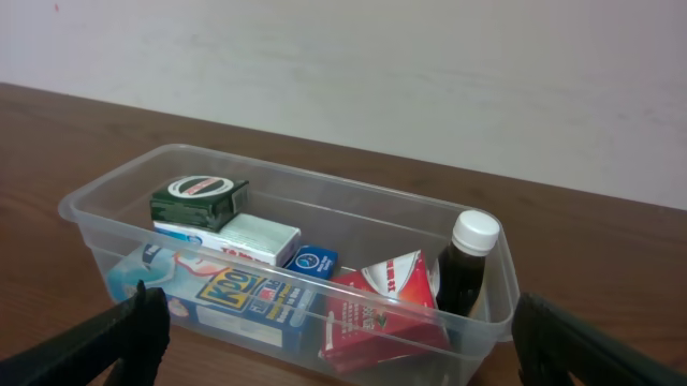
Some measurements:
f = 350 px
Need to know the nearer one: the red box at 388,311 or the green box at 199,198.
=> Pretty sure it's the red box.
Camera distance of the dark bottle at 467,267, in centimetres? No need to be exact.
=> The camera is 25 centimetres from the dark bottle at 467,267.
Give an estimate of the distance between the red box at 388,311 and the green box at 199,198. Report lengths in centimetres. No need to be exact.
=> Looks like 18 centimetres.
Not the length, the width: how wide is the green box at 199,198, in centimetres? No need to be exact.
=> Around 7 centimetres, I'd say.
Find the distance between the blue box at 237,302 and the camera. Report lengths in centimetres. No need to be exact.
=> The blue box at 237,302 sits about 23 centimetres away.
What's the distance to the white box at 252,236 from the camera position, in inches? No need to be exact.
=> I'd say 12 inches.
